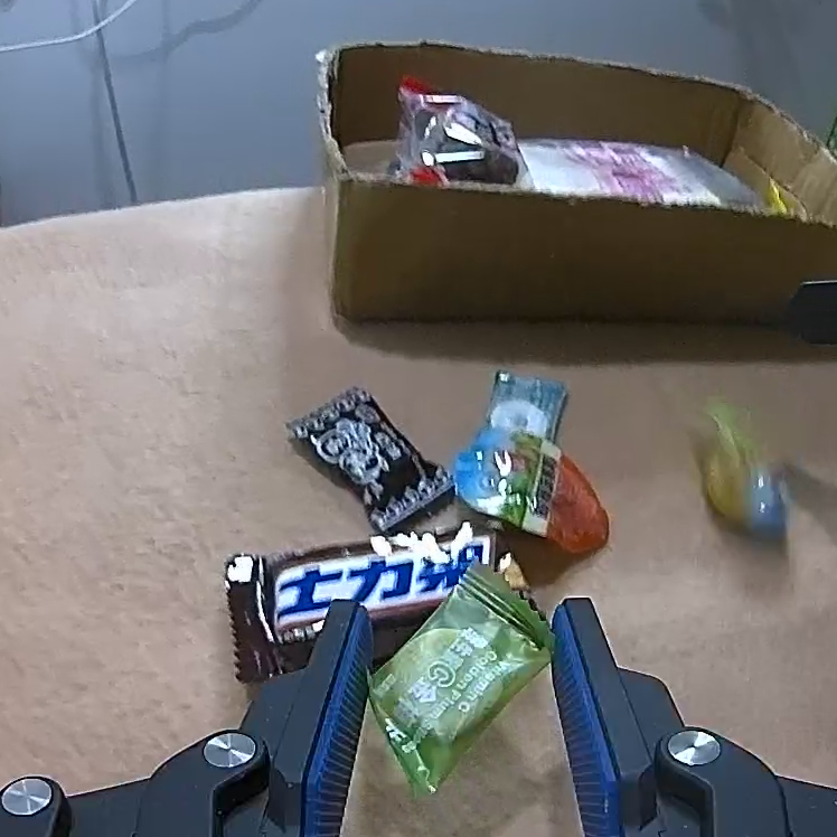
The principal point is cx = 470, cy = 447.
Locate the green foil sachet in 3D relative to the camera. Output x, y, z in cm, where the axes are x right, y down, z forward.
(0.3, 3.6, 11.7)

